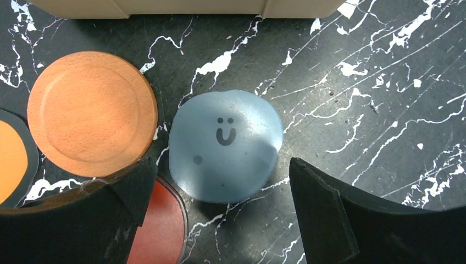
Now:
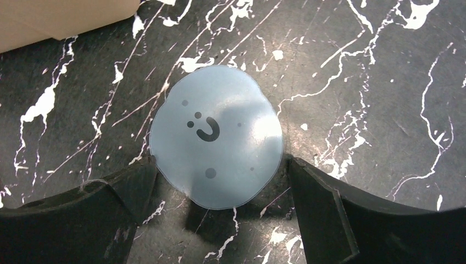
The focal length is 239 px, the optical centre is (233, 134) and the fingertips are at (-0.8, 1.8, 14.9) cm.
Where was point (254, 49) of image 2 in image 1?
[400, 73]
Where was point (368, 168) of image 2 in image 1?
[459, 194]
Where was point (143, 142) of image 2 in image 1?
[292, 120]
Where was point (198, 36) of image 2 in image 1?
[360, 48]
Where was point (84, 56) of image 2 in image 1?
[265, 35]
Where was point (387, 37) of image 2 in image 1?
out of view
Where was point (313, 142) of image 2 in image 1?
[423, 160]
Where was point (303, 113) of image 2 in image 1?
[422, 135]
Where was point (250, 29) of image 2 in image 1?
[402, 56]
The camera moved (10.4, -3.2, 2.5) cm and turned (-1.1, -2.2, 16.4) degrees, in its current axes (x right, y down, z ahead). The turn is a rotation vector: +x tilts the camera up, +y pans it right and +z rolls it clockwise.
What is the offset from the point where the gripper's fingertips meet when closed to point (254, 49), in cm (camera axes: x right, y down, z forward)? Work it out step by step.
Match in image 1: (400, 73)
Lens distortion: small
With the camera's turn undone = (400, 73) rotated by (1.1, 2.2, -16.4) degrees = (389, 19)
Parallax in x = 389 − 254 = 135 px
Pixels from centre = 389 − 233 = 156 px
Depth = (focal length × move right − pixels from centre × move ahead) ÷ parallax = (239 × 10.4 − 156 × 2.5) ÷ 135 = (2485.6 − 390) ÷ 135 = 2095.6 ÷ 135 = 15.5 cm
Right of the camera = (x − centre x) × depth ÷ focal length = (254 − 233) × 15.5 ÷ 239 = 1.4 cm
Down from the camera = (y − centre y) × depth ÷ focal length = (49 − 134) × 15.5 ÷ 239 = -5.5 cm
From the fingertips = (right, down, depth) − fingertips = (1.4, -5.5, 15.5) − (-0.8, 1.8, 14.9) = (2.2, -7.3, 0.6) cm
Between the fingers? no
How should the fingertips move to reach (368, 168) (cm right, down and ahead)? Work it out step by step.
Match in image 1: (459, 194)
Lens distortion: small
With the camera's turn undone = (459, 194) rotated by (1.1, 2.2, -16.4) degrees = (484, 122)
Parallax in x = 484 − 368 = 116 px
Pixels from centre = 484 − 233 = 251 px
Depth = (focal length × move right − pixels from centre × move ahead) ÷ parallax = (239 × 10.4 − 251 × 2.5) ÷ 116 = (2485.6 − 627.5) ÷ 116 = 1858.1 ÷ 116 = 16.0 cm
Right of the camera = (x − centre x) × depth ÷ focal length = (368 − 233) × 16.0 ÷ 239 = 9.0 cm
Down from the camera = (y − centre y) × depth ÷ focal length = (168 − 134) × 16.0 ÷ 239 = 2.3 cm
From the fingertips = (right, down, depth) − fingertips = (9.0, 2.3, 16.0) − (-0.8, 1.8, 14.9) = (9.8, 0.5, 1.1) cm
Between the fingers? no
